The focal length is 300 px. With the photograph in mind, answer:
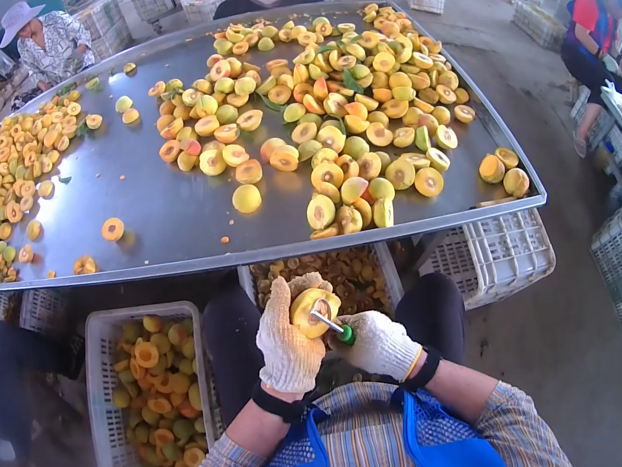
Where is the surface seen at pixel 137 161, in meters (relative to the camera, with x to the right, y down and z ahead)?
(-0.478, -0.198, 0.705)

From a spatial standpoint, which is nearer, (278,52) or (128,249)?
(128,249)

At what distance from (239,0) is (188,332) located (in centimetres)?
154.6

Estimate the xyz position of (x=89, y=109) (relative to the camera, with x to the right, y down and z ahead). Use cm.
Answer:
(-85.6, -48.2, 84.8)

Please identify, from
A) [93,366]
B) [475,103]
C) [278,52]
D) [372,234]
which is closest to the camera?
[372,234]

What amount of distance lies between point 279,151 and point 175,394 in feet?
2.167

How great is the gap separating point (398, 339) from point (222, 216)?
1.381 feet

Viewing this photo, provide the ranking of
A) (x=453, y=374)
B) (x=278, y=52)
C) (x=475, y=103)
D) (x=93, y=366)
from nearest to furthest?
1. (x=453, y=374)
2. (x=93, y=366)
3. (x=475, y=103)
4. (x=278, y=52)

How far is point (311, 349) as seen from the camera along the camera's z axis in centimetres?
33.5

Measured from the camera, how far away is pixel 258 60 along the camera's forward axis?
2.894ft

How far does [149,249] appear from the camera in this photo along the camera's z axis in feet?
1.937

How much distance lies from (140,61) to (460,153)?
1282mm

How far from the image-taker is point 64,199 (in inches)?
26.36

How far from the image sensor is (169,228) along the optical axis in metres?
0.603

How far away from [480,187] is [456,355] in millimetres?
393

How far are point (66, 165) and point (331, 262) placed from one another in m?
0.914

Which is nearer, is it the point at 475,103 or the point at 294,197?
the point at 294,197

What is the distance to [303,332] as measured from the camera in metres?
0.356

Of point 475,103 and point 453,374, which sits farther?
point 475,103

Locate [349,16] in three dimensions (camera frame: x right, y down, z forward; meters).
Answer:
(0.188, -0.917, 1.017)

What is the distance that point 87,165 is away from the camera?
28.17 inches

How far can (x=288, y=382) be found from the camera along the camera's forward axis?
1.011 feet

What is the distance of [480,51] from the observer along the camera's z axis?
156.7 cm
